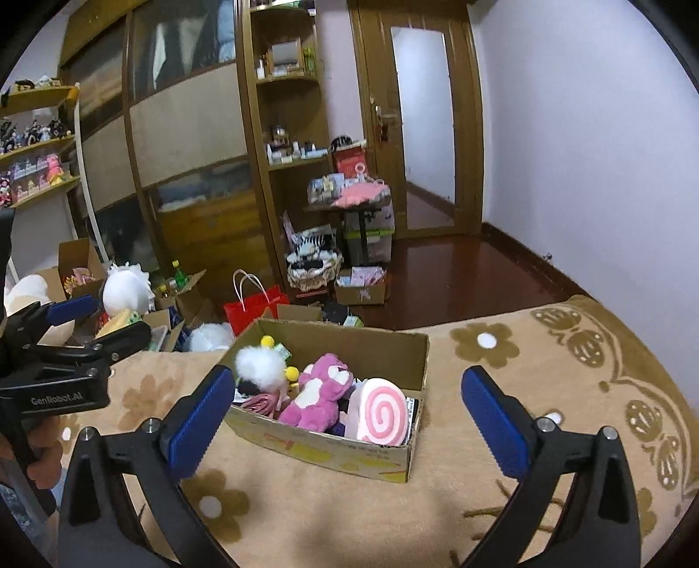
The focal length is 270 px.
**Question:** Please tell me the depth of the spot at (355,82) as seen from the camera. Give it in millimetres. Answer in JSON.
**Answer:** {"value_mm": 1369}

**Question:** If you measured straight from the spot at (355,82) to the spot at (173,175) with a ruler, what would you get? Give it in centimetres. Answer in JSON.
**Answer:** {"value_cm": 124.6}

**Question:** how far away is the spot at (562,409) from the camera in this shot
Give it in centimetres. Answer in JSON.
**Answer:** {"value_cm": 25.5}

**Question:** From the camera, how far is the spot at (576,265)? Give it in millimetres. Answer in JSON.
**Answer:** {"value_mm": 1067}

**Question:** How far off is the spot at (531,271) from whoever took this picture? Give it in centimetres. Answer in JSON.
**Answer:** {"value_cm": 145.8}

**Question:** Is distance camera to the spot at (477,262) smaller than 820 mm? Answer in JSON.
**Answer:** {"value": false}

